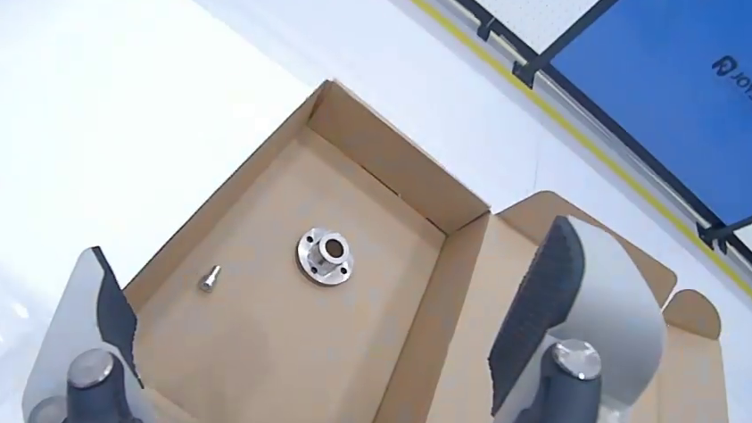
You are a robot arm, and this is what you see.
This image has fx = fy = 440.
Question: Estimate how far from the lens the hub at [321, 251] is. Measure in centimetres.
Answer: The camera is 36.4 centimetres from the hub at [321, 251].

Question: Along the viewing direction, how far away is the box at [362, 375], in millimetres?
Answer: The depth is 345 millimetres.

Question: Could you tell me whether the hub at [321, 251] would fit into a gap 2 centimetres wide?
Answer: No.

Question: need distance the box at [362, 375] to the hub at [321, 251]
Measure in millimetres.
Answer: 104 millimetres or so.

